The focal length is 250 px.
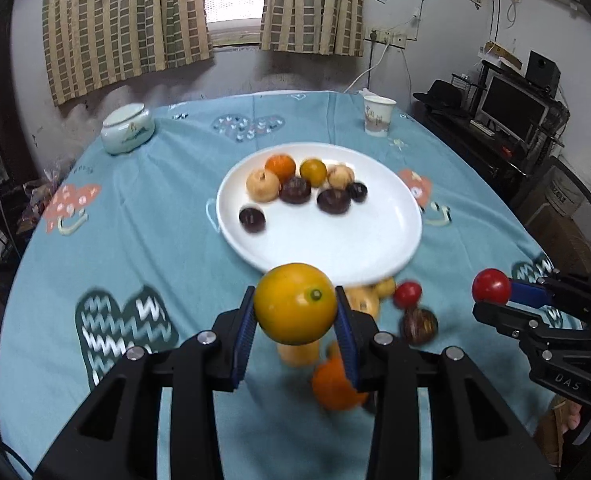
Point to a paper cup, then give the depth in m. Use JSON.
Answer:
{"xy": [378, 116], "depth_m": 0.443}

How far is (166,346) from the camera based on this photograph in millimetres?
193

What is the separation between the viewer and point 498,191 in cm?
77.8

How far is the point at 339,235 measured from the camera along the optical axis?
0.290m

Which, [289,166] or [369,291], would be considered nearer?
[369,291]

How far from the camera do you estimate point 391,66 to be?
987mm

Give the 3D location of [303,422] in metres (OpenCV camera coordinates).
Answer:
(0.007, 0.150, 0.160)

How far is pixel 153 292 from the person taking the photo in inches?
8.88

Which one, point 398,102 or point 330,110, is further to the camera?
point 398,102

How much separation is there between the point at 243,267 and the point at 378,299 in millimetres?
144

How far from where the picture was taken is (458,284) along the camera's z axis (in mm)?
249

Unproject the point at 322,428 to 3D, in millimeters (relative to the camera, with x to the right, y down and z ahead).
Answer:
(23, 156, 156)

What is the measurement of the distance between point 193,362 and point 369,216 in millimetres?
287

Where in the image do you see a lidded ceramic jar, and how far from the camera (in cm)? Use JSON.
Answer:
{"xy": [127, 127], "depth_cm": 38.1}

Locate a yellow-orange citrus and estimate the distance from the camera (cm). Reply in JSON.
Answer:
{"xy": [294, 303], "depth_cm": 9.2}

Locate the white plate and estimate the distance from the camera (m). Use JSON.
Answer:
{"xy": [333, 240], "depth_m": 0.284}

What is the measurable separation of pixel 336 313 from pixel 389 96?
141.2 centimetres

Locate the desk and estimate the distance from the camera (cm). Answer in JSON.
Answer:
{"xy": [166, 223], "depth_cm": 29.1}

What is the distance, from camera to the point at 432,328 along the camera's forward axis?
200mm

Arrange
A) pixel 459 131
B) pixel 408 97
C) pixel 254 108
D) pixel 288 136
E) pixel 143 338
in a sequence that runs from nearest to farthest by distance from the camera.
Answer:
pixel 143 338 → pixel 288 136 → pixel 254 108 → pixel 459 131 → pixel 408 97

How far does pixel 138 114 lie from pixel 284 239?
44.1cm

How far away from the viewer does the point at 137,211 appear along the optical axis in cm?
30.2
